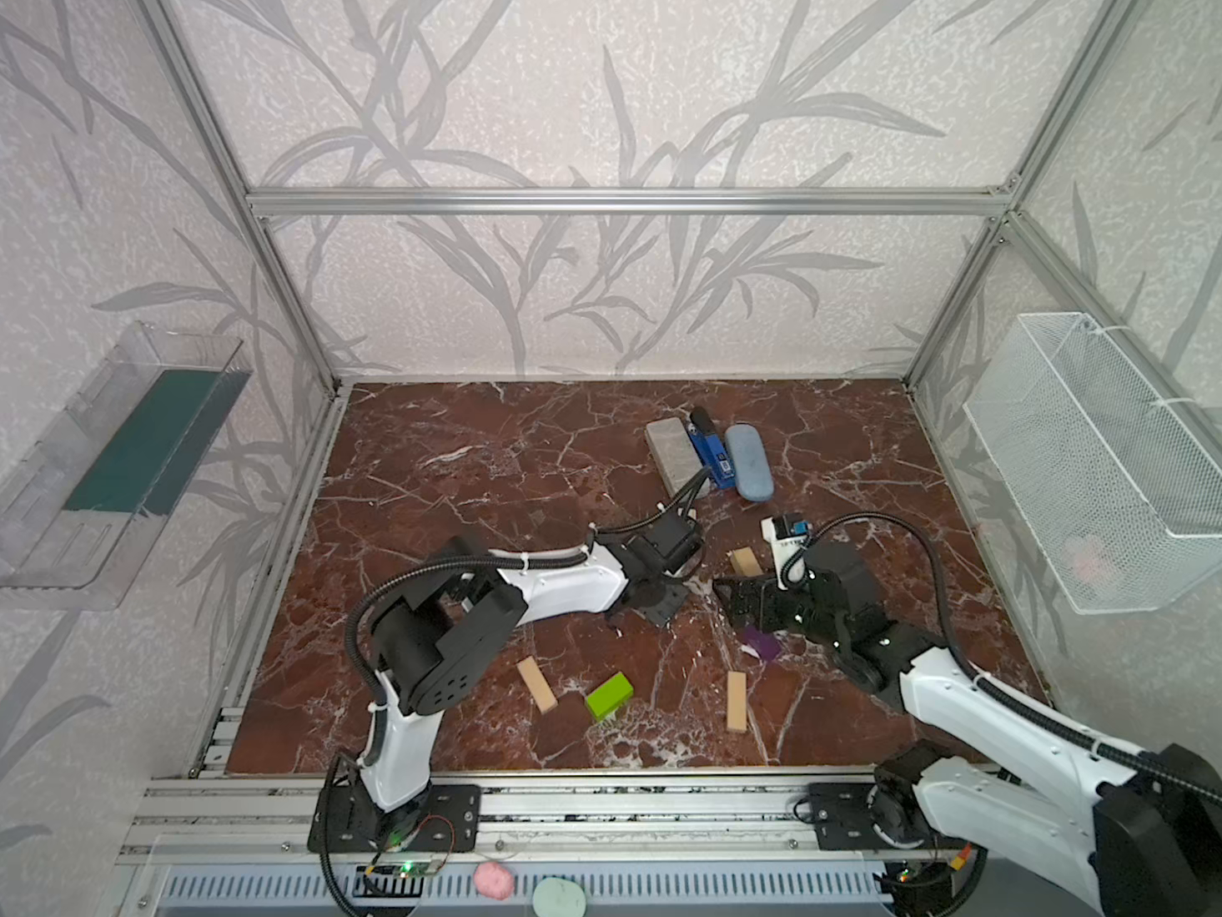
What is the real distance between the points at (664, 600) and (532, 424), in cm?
46.4
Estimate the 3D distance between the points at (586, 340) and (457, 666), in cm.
82.0
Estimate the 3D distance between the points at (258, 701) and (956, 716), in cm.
84.8
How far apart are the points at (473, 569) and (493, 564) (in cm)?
2.4
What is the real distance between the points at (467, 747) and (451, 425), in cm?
57.0
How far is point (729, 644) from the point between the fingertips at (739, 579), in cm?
10.7
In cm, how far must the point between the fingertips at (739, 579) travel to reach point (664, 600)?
11.4
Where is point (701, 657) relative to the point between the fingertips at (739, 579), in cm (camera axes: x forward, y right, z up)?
1.6, -5.2, -11.6
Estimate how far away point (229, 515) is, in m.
0.963
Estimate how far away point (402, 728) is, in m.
0.545
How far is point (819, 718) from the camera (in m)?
0.838
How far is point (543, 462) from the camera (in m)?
1.113
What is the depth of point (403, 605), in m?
0.520
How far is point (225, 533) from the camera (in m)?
0.948
